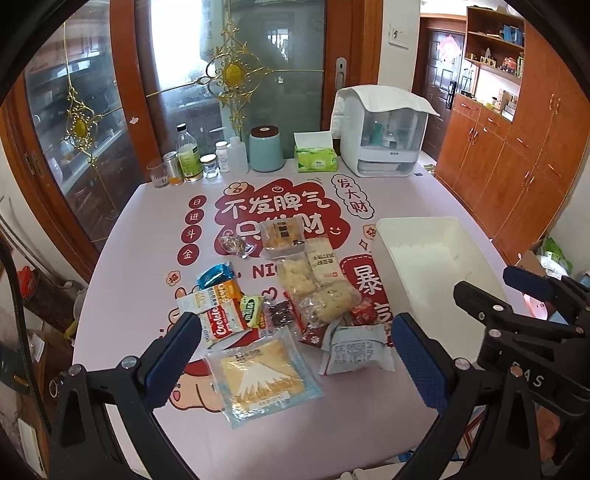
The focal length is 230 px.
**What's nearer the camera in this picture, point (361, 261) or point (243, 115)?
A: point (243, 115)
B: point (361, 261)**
B: point (361, 261)

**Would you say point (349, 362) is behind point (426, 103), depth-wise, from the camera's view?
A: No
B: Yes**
A: No

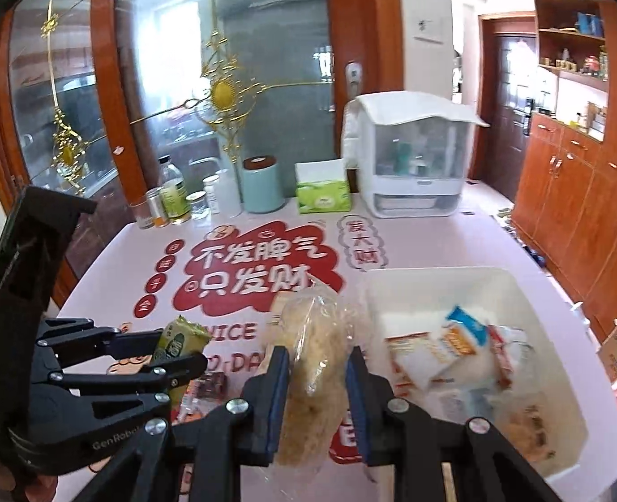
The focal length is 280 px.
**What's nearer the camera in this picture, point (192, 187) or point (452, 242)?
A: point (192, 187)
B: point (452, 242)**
B: point (452, 242)

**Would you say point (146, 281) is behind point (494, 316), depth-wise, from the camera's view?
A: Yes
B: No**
A: Yes

